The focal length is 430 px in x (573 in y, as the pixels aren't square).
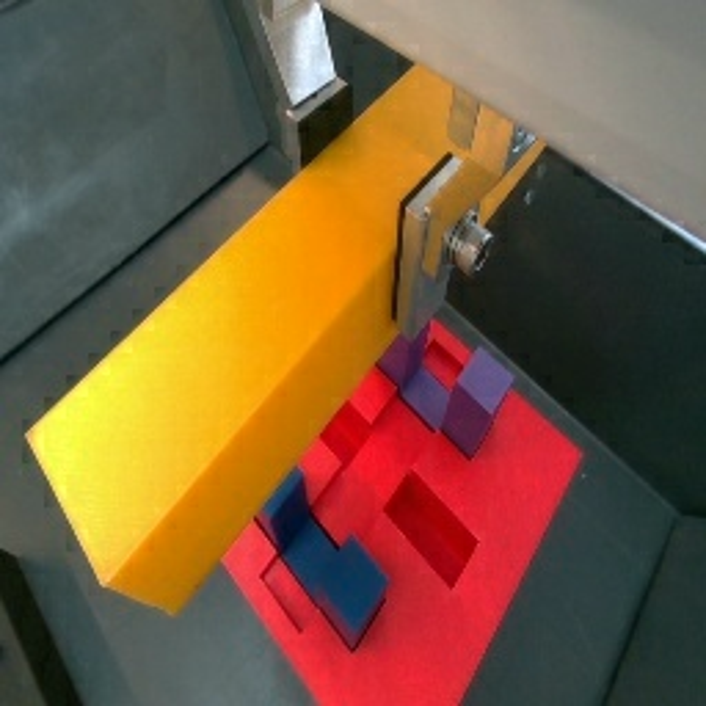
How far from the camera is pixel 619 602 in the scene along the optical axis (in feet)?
1.115

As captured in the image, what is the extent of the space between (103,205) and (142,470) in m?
0.456

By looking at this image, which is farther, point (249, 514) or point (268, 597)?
point (268, 597)

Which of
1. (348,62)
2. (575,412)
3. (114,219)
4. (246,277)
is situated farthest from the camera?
(114,219)

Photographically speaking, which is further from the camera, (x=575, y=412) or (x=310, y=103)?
(x=575, y=412)

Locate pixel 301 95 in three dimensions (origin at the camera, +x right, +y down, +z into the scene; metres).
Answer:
(-0.013, -0.057, 0.127)

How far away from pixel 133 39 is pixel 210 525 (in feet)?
1.682

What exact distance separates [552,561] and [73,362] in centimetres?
46.8

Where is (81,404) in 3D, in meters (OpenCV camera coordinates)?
(-0.062, 0.009, 0.101)

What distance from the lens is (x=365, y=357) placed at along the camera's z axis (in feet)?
0.440

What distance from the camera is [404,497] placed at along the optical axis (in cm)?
36.1

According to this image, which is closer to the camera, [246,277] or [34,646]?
[246,277]

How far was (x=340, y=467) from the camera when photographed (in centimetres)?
33.3

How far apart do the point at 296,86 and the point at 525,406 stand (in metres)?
0.292

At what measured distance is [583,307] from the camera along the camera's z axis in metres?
0.346

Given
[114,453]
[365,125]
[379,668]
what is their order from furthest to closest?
[379,668] → [365,125] → [114,453]

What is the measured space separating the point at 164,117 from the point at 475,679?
526 millimetres

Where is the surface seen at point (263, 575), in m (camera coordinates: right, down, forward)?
(-0.058, 0.118, 0.302)

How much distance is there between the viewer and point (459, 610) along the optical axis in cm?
28.7

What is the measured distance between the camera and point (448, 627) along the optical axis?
0.283 m

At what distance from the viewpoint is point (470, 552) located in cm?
32.6

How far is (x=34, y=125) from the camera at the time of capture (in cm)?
43.1

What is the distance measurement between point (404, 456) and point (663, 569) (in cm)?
21.6
